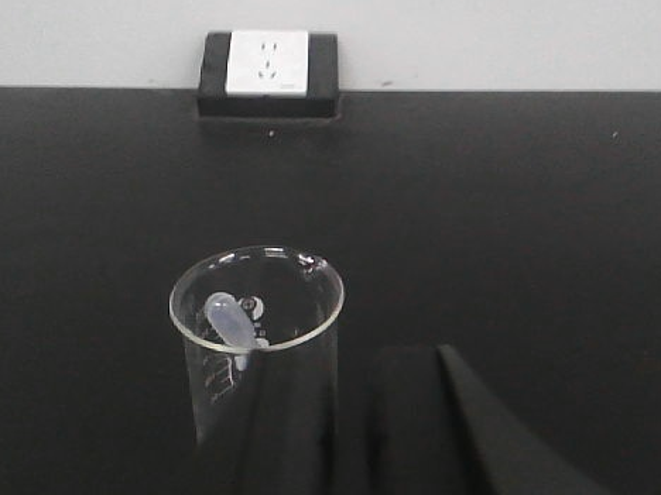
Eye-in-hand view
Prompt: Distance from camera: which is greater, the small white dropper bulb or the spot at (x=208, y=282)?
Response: The spot at (x=208, y=282)

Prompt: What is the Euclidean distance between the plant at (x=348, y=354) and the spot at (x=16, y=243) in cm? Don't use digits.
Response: No plant in this image

